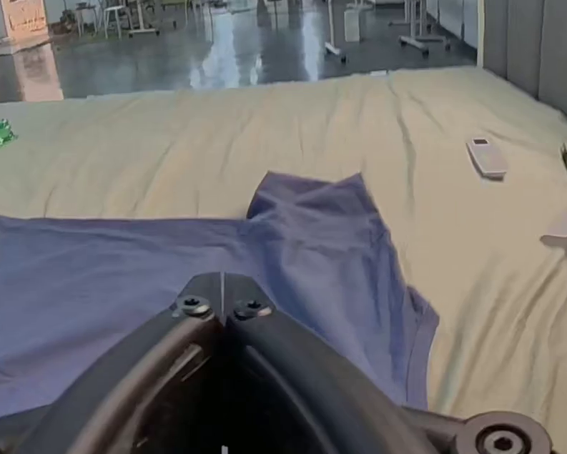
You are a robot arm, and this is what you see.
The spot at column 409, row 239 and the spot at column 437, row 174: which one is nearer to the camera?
the spot at column 409, row 239

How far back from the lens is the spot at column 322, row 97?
approx. 99 cm

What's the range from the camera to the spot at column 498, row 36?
approx. 96 cm

